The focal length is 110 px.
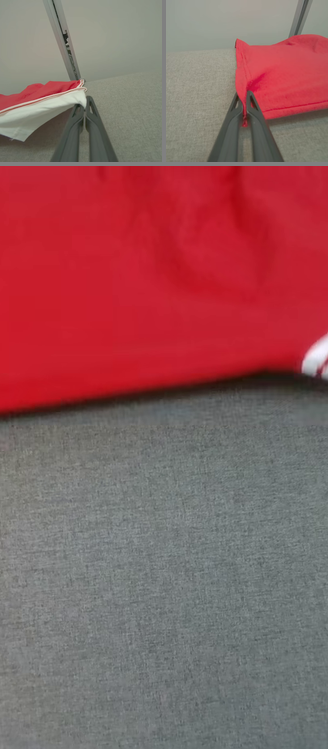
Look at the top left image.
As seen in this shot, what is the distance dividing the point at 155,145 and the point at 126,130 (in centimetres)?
4.2

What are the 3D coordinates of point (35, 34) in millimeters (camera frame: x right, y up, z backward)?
(-216, 221, -548)

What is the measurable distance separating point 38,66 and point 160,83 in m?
0.565

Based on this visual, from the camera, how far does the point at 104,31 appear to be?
1.737 ft

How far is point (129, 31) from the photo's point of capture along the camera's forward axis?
52.0 cm

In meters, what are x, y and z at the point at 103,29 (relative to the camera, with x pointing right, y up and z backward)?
(0.103, 0.237, -0.526)

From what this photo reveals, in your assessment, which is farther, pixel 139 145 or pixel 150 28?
pixel 150 28

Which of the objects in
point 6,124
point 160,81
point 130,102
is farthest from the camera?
point 160,81

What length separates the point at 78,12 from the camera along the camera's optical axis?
1.650 feet

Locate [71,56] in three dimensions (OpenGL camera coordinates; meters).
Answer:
(-0.051, 0.134, -0.615)

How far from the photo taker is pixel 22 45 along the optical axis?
22.58 inches

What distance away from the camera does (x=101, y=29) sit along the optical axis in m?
0.527

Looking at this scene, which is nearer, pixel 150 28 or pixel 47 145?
pixel 47 145

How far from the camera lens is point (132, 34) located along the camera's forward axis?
526mm

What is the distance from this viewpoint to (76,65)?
0.626m

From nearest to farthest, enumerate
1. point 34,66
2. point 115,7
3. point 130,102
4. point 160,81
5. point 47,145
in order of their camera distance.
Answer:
point 47,145 → point 130,102 → point 160,81 → point 115,7 → point 34,66

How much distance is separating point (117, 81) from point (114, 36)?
306 mm

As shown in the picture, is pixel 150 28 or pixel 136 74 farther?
pixel 150 28

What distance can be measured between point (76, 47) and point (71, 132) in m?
0.550

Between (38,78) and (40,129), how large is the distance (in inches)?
19.32

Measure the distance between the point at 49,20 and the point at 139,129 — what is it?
547 mm

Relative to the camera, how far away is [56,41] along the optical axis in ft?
1.839

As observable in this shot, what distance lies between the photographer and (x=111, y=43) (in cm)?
55.3
